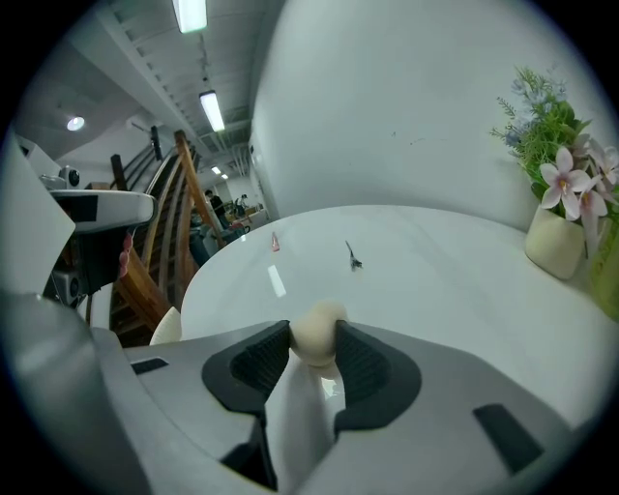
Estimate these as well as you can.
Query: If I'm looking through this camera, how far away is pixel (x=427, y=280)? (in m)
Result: About 0.152m.
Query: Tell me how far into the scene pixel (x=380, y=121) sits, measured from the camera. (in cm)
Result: About 35.6cm.
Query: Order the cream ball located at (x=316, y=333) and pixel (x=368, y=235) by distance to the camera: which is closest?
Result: The cream ball located at (x=316, y=333).
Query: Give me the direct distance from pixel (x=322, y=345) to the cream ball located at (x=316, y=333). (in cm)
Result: About 1.0cm.
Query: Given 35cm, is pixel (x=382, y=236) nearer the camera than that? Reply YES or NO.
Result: YES.
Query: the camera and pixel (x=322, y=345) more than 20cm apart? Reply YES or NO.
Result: NO.
